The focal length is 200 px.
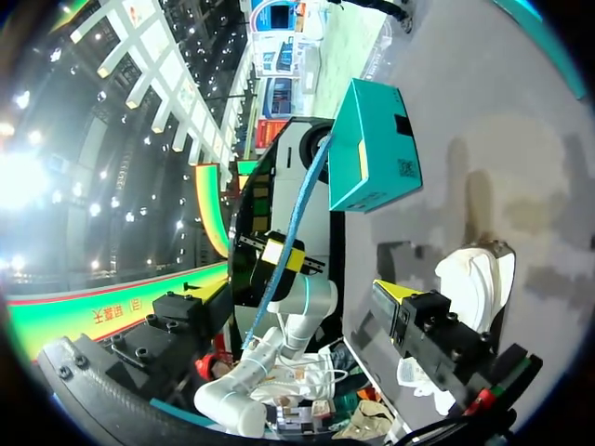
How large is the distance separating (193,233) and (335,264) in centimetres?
557.4

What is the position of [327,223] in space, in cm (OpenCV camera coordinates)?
(35.6, 12.5, 271.3)

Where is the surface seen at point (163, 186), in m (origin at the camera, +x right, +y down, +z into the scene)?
(-4.466, -0.904, 5.175)

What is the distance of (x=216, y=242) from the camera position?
20.430 ft

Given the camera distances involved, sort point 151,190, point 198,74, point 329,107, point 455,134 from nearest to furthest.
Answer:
1. point 455,134
2. point 329,107
3. point 151,190
4. point 198,74

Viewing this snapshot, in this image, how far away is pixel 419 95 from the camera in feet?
1.11

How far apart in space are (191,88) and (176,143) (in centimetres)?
212.7

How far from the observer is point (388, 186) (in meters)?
0.40

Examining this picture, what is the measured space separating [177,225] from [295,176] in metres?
5.27

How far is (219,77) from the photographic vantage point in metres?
6.14

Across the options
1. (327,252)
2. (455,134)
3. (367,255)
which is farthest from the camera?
(327,252)

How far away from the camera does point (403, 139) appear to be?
1.280 ft

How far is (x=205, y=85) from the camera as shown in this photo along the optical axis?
19.518 ft

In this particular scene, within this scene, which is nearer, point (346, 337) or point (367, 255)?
point (367, 255)

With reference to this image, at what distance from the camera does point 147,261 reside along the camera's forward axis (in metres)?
4.53

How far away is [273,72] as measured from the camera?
19.093ft

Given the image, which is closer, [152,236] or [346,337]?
[346,337]

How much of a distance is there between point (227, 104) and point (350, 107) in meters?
7.95

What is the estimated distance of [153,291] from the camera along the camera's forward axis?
4.49m

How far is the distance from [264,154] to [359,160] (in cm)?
228.8

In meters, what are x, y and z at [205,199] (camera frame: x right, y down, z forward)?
(-3.287, -0.516, 6.193)

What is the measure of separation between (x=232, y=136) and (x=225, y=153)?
30.13 inches
